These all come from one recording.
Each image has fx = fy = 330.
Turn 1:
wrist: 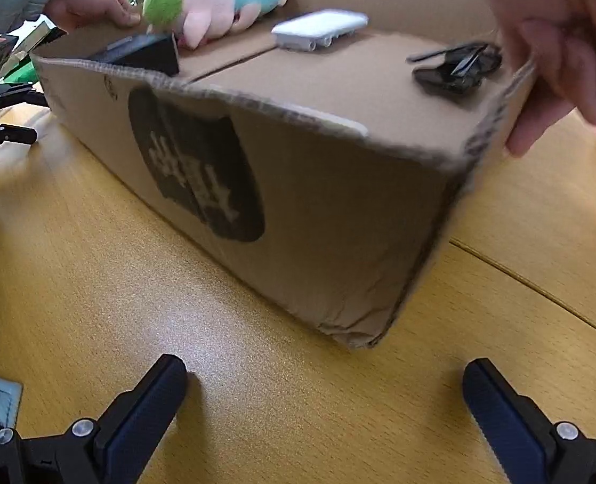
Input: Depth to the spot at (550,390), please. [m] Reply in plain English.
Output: 0.097 metres, roughly.
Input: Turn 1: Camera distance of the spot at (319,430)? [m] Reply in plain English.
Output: The spot at (319,430) sits about 0.101 metres away.
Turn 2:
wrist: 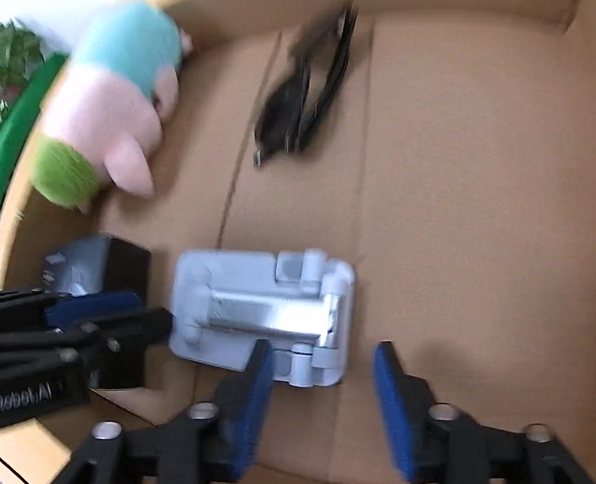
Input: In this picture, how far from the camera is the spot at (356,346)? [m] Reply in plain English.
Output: About 0.152 metres.
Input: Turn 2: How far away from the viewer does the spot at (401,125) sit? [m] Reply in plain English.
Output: Its depth is about 0.176 metres.
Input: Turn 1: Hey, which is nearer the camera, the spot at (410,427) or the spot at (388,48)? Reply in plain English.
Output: Should be the spot at (410,427).
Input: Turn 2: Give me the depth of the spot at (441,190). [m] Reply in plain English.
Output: I'd estimate 0.158 metres.
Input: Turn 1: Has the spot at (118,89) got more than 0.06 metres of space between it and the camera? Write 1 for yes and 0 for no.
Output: 1
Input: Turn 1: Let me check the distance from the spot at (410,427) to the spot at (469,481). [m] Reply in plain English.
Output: Estimated: 0.034 metres.
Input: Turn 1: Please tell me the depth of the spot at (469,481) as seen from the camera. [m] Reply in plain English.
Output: Maybe 0.083 metres.
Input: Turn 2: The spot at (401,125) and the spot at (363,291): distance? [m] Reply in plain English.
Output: About 0.099 metres.
